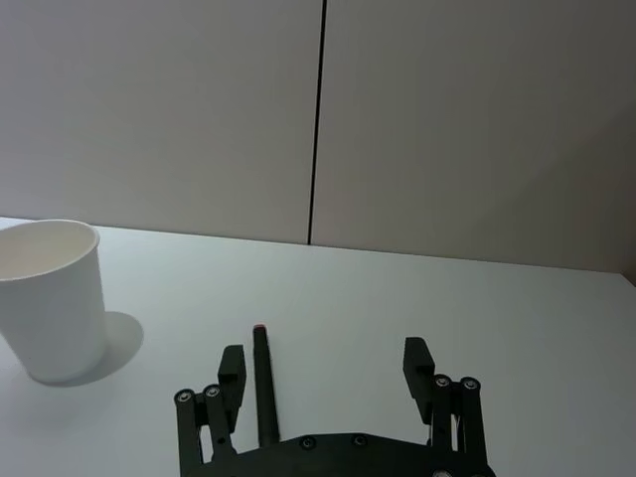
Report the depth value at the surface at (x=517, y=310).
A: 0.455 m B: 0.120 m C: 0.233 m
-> A: 0.455 m
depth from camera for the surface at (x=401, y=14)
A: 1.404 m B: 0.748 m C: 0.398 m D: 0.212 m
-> C: 0.398 m
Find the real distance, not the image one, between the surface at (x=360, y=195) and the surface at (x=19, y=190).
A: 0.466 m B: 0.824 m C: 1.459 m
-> A: 0.466 m
